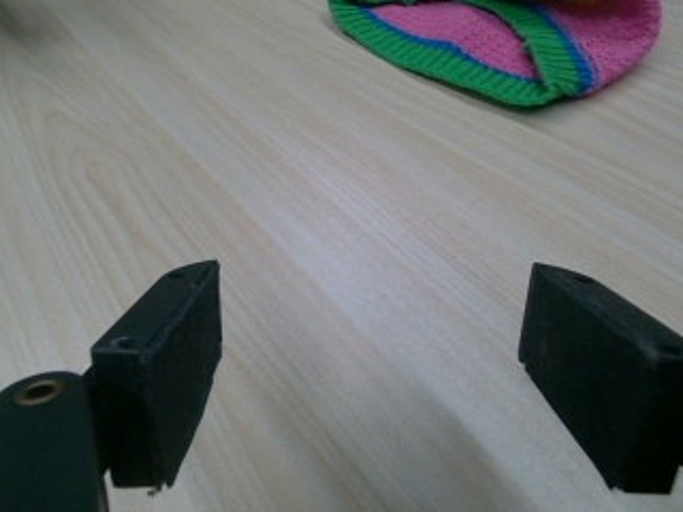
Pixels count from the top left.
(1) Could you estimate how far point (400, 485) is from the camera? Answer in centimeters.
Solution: Around 11.7 cm.
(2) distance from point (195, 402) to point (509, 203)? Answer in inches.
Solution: Somewhere around 5.2 in.
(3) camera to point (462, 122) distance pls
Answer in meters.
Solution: 0.199 m, roughly.
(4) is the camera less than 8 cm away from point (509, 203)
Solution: no
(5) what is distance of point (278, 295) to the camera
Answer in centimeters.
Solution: The camera is 15.3 cm from point (278, 295).
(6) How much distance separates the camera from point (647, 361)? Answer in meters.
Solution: Roughly 0.066 m from the viewpoint.
